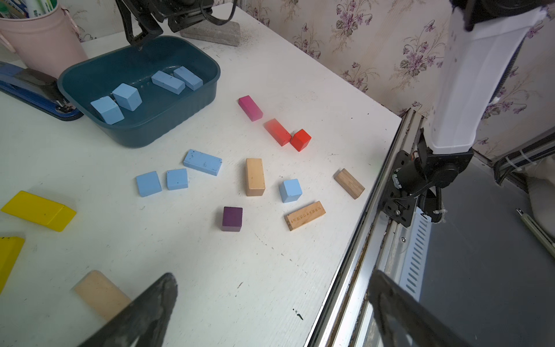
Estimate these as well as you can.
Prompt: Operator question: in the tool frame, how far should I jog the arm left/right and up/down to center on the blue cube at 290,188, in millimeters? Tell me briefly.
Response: Move 28 millimeters right and 97 millimeters down.

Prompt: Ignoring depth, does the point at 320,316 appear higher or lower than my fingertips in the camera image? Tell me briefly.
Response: The point at 320,316 is lower in the camera image.

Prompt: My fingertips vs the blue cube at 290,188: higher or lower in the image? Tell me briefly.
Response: The fingertips are lower in the image.

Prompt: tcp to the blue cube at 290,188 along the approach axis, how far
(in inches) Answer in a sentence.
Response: Along the tool axis, the blue cube at 290,188 sits beyond the tool tip by 9.3 inches.

